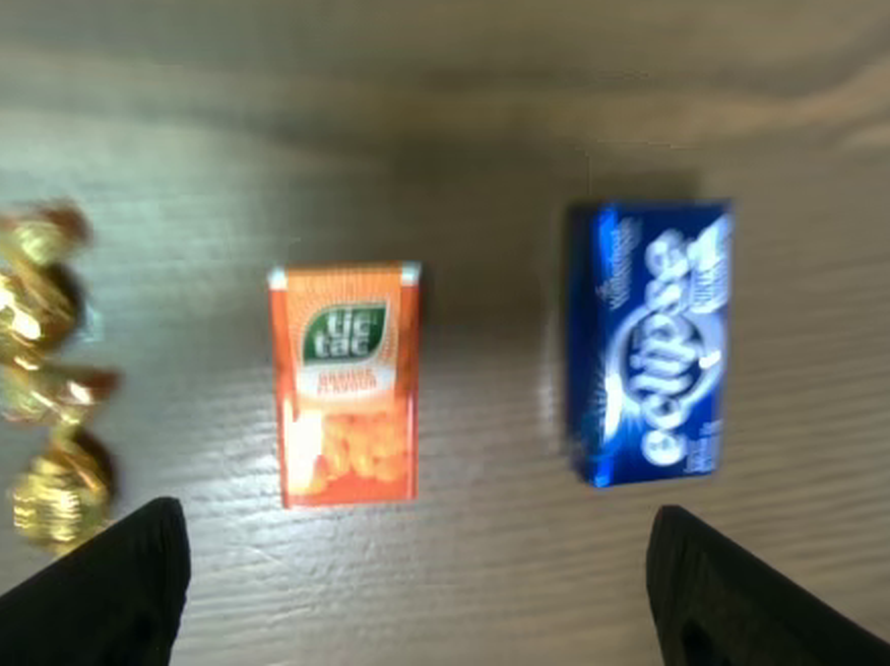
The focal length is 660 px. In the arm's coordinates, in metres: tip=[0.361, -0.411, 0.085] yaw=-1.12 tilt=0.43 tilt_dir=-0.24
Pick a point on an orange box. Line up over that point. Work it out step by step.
Orange box: at (344, 386)
Where the gripper would land: (343, 404)
Error right in the picture ≈ 0.000 m
Error up in the picture ≈ 0.004 m
Picture right, in the arm's axes = (cos(yaw), sin(yaw)) = (cos(-1.12), sin(-1.12)) = (0.436, -0.900)
Picture up, in the arm's axes = (-sin(yaw), cos(yaw)) = (0.900, 0.436)
Move = error right × picture right + error up × picture up = 0.000 × (0.436, -0.900) + 0.004 × (0.900, 0.436) = (0.004, 0.002) m
New position = tip + move = (0.361, -0.411) + (0.004, 0.002) = (0.365, -0.409) m
Length of the move = √(0.004² + 0.002²) = 0.004 m
Lined up before the move (within 0.02 m)? 0.004 < 0.02, so yes
